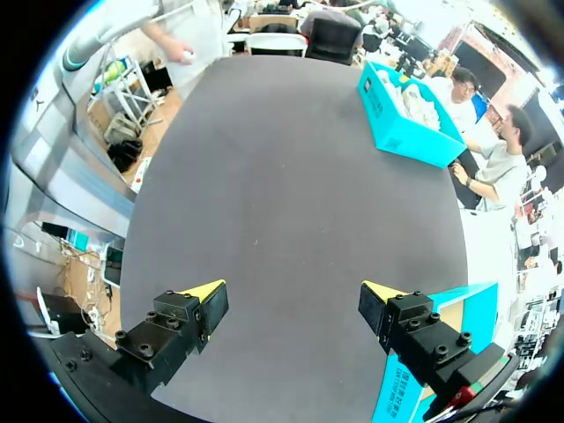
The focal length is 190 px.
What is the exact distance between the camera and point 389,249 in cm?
37.7

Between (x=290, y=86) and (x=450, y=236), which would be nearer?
(x=450, y=236)

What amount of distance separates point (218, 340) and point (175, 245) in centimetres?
21.6

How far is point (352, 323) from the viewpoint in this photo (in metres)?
0.318

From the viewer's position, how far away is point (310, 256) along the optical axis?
358mm

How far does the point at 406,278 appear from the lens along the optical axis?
0.357 meters

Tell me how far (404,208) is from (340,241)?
0.669ft

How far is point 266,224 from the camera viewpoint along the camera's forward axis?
0.371m

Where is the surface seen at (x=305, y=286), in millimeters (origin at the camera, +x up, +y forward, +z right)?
(-134, 337, 21)

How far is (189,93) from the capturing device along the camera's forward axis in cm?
72.0

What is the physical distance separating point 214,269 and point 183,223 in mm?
124

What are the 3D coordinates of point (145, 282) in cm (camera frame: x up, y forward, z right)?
(-14.7, 29.6, -33.2)

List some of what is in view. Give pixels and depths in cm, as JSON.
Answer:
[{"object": "dark tabletop", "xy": [282, 195], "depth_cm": 39.5}]

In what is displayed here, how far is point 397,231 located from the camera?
0.394m

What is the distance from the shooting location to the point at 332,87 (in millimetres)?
566

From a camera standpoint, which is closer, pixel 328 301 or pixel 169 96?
pixel 328 301

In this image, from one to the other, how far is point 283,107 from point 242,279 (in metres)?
0.484

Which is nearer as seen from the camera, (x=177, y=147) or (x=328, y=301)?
(x=328, y=301)
